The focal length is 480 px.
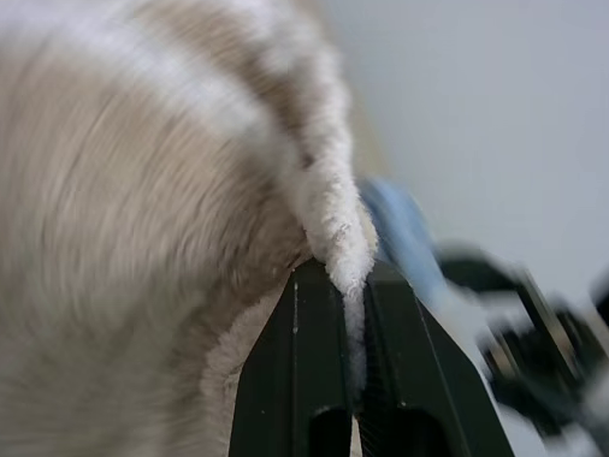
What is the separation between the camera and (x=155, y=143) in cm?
8.6

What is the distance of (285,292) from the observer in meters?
0.076

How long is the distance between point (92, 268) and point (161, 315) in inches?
0.65

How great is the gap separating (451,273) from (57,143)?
9.73 inches

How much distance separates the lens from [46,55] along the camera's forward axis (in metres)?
0.076

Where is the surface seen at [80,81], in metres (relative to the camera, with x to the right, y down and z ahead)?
(-0.038, -0.025, 0.079)

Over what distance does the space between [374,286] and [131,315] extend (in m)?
0.048

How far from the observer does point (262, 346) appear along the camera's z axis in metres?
0.069

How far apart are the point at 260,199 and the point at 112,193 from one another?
0.027m

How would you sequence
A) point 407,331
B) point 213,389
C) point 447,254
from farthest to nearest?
point 447,254
point 213,389
point 407,331

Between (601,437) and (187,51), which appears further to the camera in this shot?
(601,437)

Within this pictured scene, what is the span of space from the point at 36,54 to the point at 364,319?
6.8 cm

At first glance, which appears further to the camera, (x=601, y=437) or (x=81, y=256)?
(x=601, y=437)

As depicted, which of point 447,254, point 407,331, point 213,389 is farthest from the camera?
point 447,254

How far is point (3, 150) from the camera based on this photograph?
0.244 ft

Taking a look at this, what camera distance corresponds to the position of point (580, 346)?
26.1 centimetres

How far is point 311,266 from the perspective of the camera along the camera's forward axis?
8.1cm

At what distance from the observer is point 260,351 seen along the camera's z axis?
68 millimetres

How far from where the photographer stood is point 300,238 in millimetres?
93

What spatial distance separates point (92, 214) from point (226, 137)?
0.093 feet

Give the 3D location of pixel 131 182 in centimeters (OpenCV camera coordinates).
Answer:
(-3.1, -0.8, 8.5)

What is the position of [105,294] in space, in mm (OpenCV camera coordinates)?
(-38, 12, 89)
